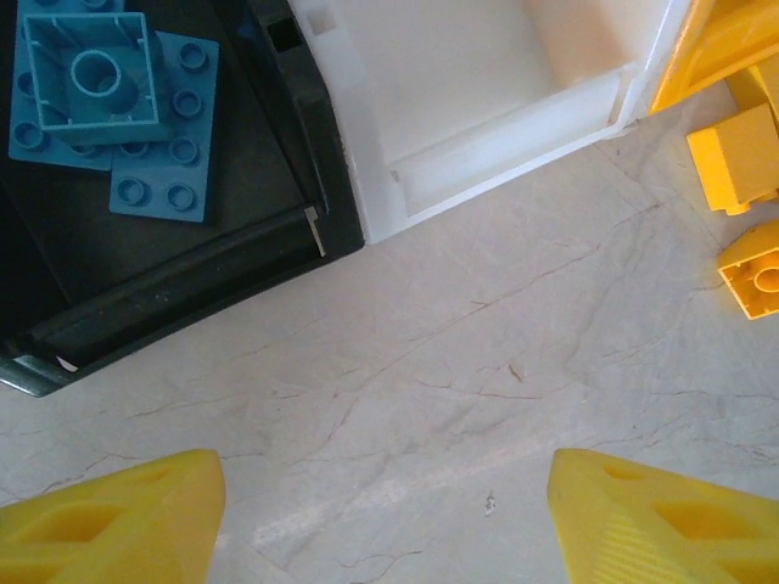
Whether the black bin near (181, 292) is to the gripper's right. (yes/no)
Answer: No.
By how much should the gripper move forward to bring its tips level with the black bin near (181, 292) (cm)? A rough figure will do.
Answer: ~7 cm.
